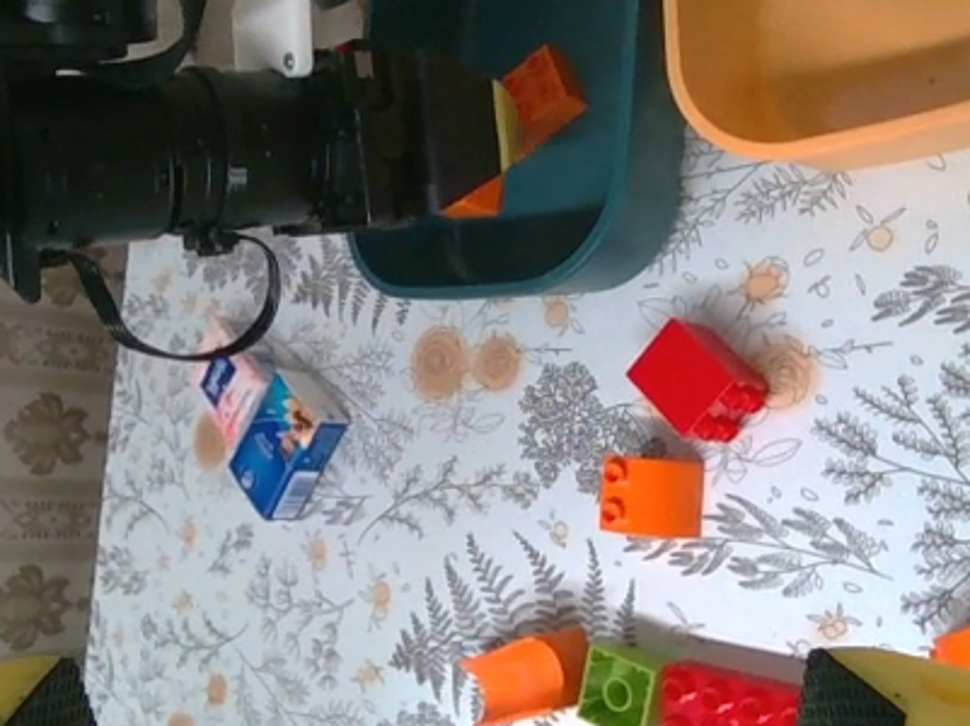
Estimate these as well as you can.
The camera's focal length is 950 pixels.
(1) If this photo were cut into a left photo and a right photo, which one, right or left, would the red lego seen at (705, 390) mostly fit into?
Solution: right
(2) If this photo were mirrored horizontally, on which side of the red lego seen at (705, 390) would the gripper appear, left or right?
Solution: right
